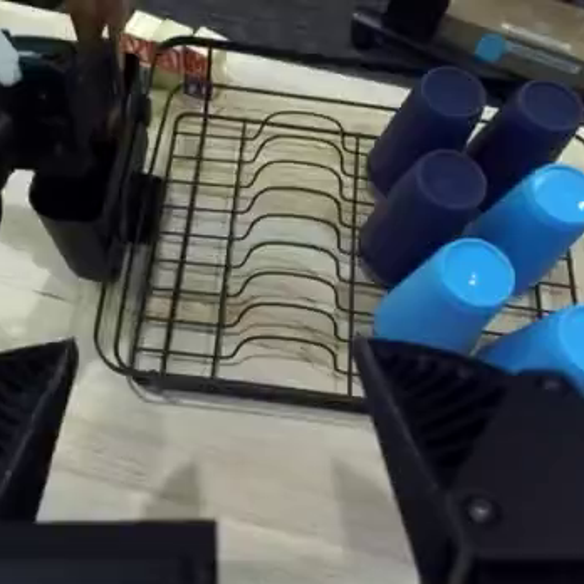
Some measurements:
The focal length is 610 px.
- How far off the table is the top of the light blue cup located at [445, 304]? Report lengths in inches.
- It reaches 4.9 inches.
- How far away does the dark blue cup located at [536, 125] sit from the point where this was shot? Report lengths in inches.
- The dark blue cup located at [536, 125] sits about 18.4 inches away.
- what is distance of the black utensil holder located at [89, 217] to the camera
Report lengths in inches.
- Approximately 20.1 inches.
